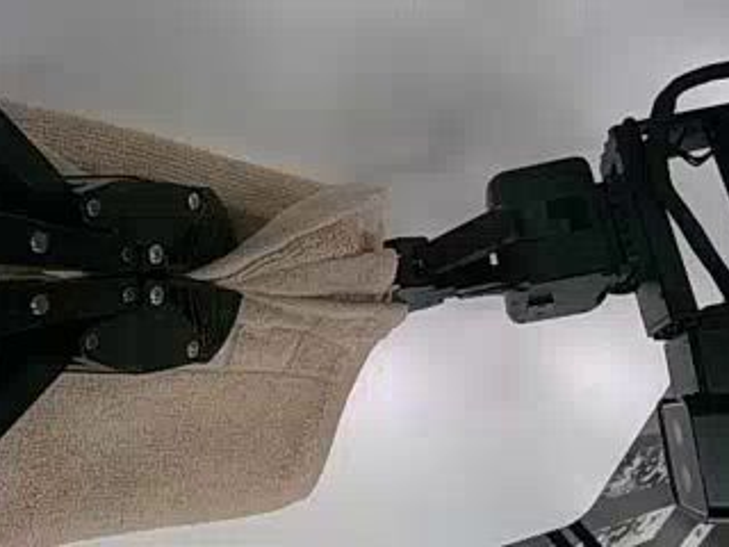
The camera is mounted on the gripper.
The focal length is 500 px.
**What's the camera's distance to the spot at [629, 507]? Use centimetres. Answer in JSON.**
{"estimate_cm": 323.5}

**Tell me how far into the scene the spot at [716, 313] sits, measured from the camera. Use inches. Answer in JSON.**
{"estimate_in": 7.4}

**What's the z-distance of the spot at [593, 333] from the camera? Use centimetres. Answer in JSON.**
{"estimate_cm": 46.1}

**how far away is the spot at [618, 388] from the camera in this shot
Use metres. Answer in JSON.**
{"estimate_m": 0.532}

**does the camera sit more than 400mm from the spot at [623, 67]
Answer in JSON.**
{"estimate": false}

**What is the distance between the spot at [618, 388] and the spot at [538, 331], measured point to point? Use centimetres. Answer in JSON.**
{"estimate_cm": 18.9}

